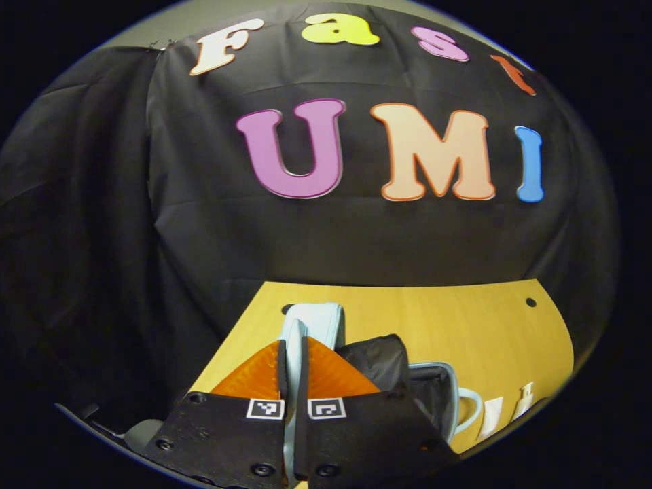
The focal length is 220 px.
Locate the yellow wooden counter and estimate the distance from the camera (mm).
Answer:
(474,326), 414 mm

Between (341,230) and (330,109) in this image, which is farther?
(341,230)

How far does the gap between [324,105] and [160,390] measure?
1277 mm

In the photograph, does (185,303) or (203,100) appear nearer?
(203,100)

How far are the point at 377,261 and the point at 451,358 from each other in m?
0.400

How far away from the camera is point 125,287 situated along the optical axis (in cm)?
48.9

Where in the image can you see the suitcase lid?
(311, 326)

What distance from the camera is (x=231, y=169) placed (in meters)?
0.570

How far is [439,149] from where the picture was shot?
1.511ft

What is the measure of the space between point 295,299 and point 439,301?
40.8 centimetres

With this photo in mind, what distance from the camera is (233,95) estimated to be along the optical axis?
442 mm

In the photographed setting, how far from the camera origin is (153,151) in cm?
54.4

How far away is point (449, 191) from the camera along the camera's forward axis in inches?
20.30

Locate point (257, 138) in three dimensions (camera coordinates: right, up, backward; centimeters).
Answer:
(-18.0, 33.3, -51.2)

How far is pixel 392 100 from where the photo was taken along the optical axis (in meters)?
0.412

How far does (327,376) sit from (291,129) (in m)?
0.584

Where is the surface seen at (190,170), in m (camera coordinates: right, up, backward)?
(-0.443, 0.289, -0.585)

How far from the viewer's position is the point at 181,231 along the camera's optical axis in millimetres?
649
